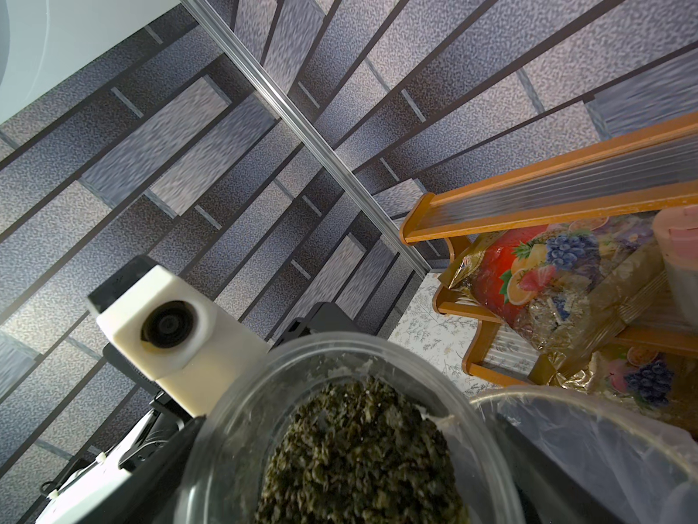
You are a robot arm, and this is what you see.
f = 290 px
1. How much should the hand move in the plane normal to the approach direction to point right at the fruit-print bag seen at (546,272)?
Move the gripper 25.0cm right and 8.3cm down.
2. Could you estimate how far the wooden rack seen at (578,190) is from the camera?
Depth: 30.7cm.
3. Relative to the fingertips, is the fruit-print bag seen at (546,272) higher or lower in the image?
In the image, the fruit-print bag seen at (546,272) appears higher than the fingertips.
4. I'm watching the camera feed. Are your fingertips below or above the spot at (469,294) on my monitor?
The fingertips appear below the spot at (469,294) in the photo.
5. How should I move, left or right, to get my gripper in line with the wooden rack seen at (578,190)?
Pretty sure it's right.
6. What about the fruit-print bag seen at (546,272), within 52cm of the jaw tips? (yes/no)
yes
